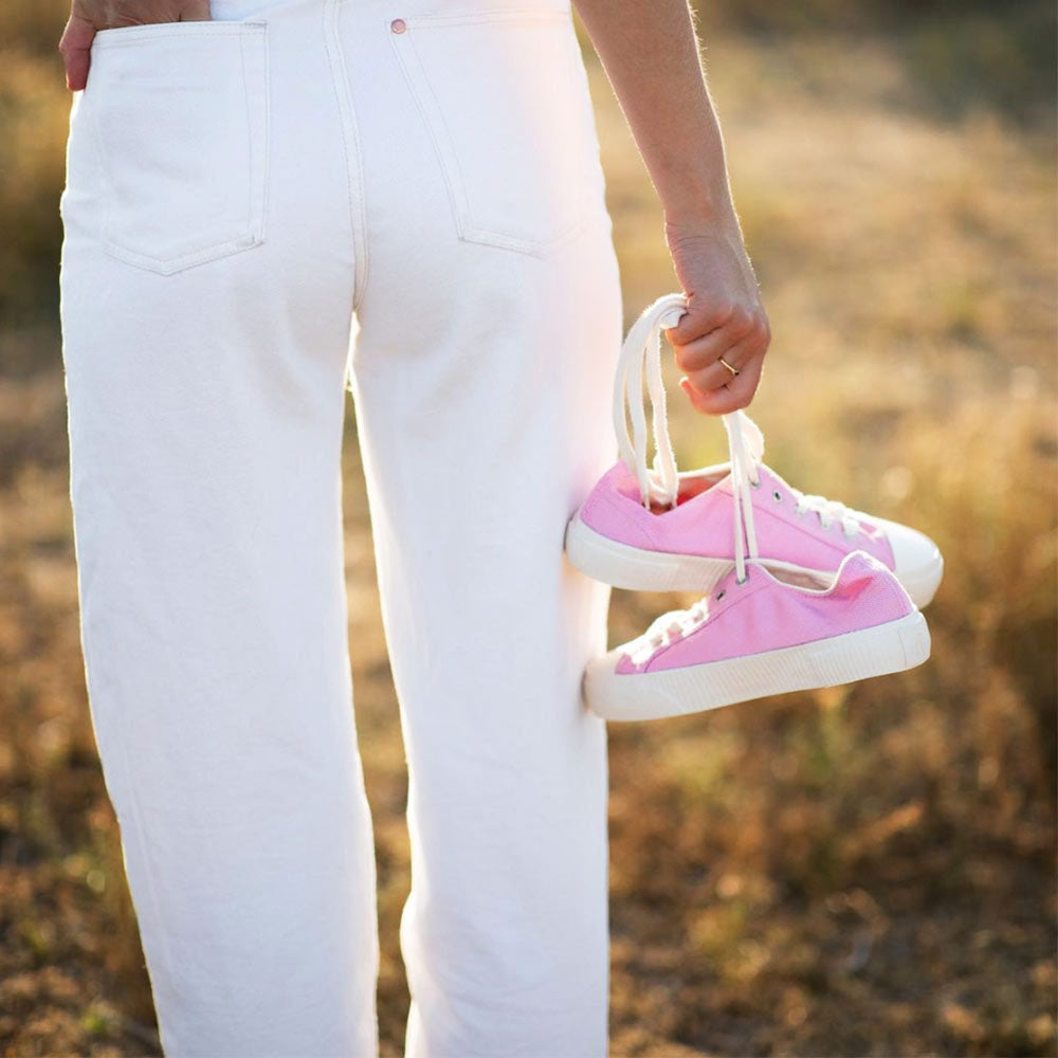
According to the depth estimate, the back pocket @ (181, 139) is 1.37 metres from the camera.
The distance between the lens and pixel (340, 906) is 1.56 metres.
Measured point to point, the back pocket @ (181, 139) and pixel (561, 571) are 0.41 metres apart.
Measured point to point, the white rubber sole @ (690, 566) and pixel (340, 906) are 0.36 metres apart.
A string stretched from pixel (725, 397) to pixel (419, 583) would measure 0.26 metres.
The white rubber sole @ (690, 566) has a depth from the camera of 1.60 metres.
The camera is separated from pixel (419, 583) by 1.53 metres.
